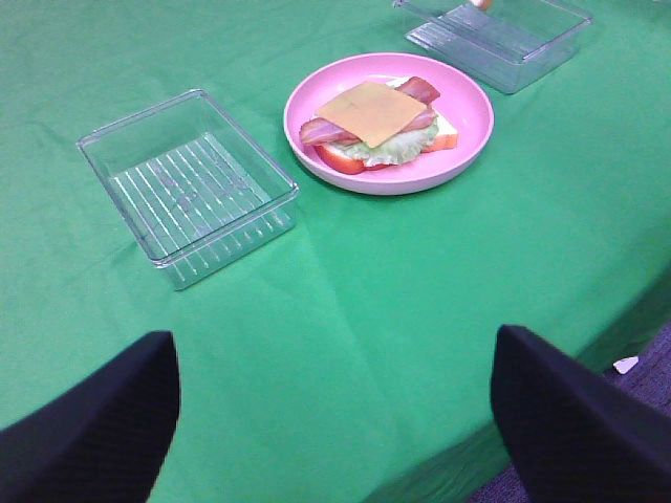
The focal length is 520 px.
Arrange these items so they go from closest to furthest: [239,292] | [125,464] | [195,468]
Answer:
[125,464] → [195,468] → [239,292]

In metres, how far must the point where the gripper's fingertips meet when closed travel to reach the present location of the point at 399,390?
0.27

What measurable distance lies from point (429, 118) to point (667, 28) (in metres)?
0.38

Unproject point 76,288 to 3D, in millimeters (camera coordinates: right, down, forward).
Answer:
(-217, 51, 439)

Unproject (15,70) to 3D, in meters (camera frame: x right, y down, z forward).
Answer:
(-0.406, -0.201, 0.666)

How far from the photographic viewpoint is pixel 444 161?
510 mm

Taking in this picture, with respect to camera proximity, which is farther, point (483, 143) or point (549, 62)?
point (549, 62)

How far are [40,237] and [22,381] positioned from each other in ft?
0.48

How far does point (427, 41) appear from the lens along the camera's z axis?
645mm

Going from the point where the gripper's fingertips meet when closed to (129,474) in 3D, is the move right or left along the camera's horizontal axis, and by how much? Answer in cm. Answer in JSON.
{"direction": "left", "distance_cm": 3.7}

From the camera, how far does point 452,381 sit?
0.37 meters

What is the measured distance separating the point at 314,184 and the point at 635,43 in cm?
44.7

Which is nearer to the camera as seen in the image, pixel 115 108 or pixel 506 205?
pixel 506 205

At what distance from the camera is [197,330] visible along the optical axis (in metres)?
0.41

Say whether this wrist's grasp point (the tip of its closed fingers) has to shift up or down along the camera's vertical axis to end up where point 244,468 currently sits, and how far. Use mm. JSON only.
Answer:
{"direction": "down", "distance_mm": 125}

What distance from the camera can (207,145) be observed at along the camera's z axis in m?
0.55

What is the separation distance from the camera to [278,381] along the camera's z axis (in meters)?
0.38

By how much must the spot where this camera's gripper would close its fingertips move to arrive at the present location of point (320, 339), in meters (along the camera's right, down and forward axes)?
(-0.010, 0.053, 0.277)

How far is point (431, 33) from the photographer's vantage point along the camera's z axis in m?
0.63

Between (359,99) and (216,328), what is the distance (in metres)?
0.27

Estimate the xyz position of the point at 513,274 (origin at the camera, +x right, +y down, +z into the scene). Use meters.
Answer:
(0.148, 0.038, 0.428)

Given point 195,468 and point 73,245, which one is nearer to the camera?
point 195,468

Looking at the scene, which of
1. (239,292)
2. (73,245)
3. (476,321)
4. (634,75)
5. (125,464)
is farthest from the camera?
(634,75)

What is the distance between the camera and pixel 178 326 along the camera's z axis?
410 millimetres

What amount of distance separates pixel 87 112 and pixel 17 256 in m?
0.21

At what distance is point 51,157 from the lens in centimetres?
55.1

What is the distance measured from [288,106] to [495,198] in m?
0.23
